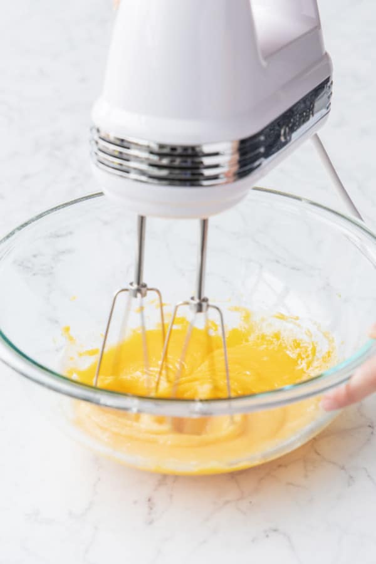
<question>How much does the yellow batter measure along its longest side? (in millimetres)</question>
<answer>179 mm.</answer>
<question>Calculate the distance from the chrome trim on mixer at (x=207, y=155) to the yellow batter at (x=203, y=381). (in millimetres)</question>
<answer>247 mm.</answer>
